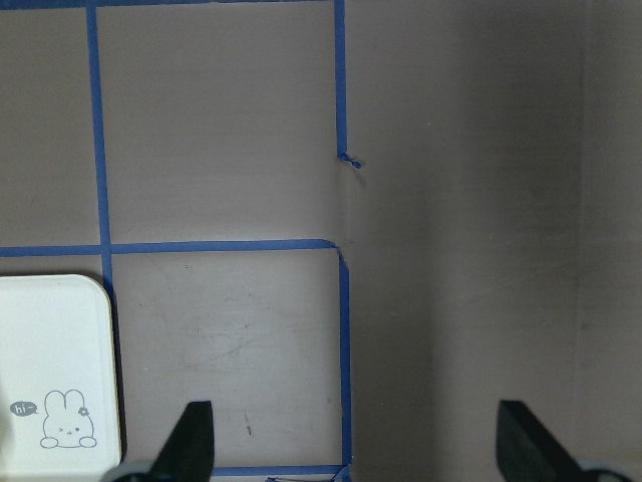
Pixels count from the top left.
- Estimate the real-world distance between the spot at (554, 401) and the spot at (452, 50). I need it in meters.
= 0.371
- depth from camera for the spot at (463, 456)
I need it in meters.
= 0.490
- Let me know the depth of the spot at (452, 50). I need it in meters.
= 0.452
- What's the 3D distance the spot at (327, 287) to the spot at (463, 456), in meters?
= 0.230
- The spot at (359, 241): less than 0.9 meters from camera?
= Yes
